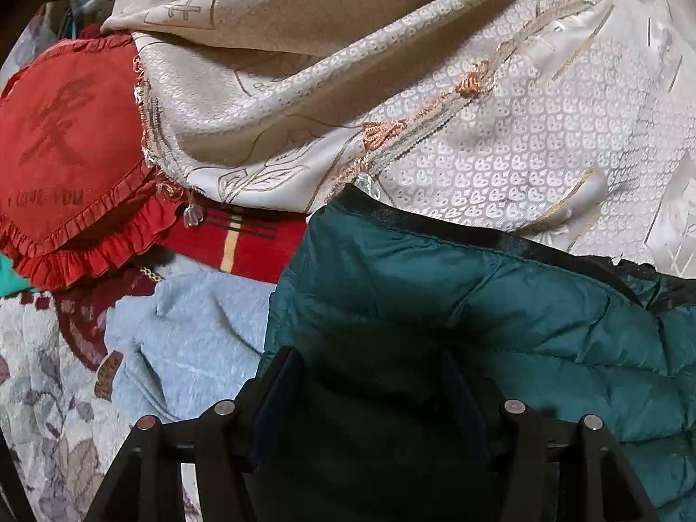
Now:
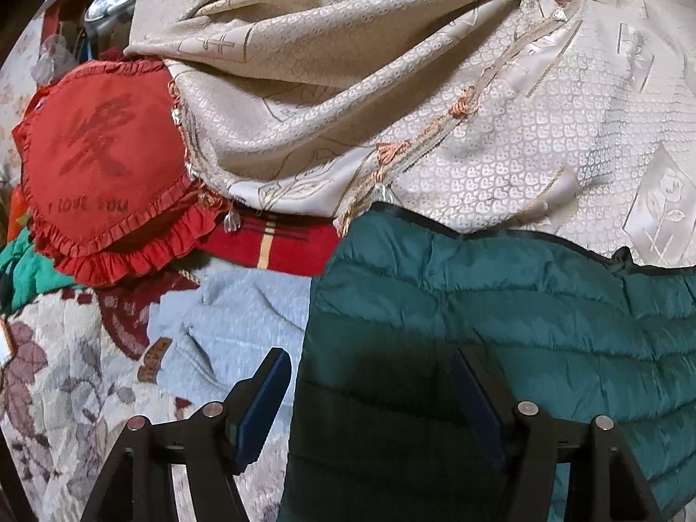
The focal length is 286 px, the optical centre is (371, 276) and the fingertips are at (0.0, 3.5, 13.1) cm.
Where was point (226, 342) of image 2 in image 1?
[177, 366]
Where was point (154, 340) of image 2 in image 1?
[109, 352]
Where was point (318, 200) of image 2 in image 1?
[288, 192]
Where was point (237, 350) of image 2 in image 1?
[190, 376]
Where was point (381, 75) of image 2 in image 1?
[373, 39]
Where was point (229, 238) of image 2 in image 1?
[191, 233]
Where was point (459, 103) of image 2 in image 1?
[470, 79]
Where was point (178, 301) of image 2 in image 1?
[134, 308]
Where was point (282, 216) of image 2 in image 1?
[248, 210]
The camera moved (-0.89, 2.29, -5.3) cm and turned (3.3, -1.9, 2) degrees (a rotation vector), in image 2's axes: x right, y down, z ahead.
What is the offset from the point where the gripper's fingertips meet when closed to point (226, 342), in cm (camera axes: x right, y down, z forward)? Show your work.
Match in image 1: (177, 366)
Lens distortion: too large to triangulate
Depth by eye ~ 21.9 cm
Right of the camera ~ -12.5 cm
Down from the camera ~ 5.6 cm
Offset = (right, down, depth) - fingertips = (-12.5, 5.6, 21.9) - (0.0, 3.5, 13.1) = (-12.5, 2.1, 8.8) cm
Between the fingers? no
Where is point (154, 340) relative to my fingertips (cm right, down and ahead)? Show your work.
Match in image 1: (109, 352)
Lens distortion: too large to triangulate
Depth by eye ~ 23.5 cm
Right of the camera ~ -23.2 cm
Down from the camera ~ 6.7 cm
Offset = (right, down, depth) - fingertips = (-23.2, 6.7, 23.5) - (0.0, 3.5, 13.1) = (-23.2, 3.2, 10.4) cm
Between the fingers? no
